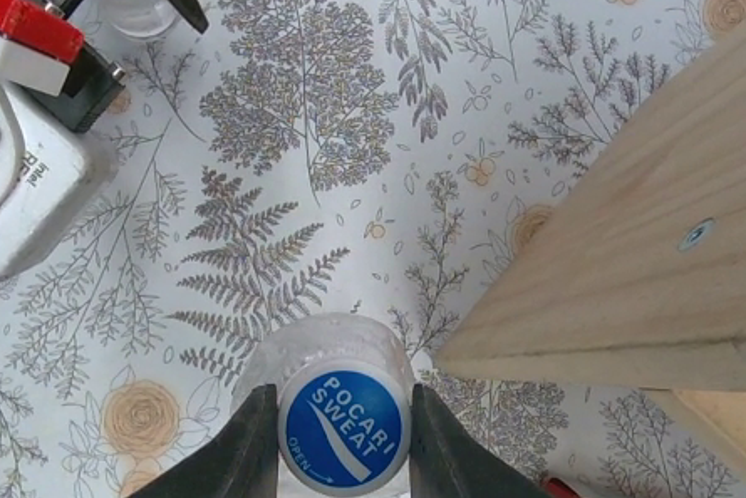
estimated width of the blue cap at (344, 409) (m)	0.023
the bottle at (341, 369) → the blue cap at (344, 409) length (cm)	0.8
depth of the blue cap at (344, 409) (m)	0.132
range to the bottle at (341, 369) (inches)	5.2
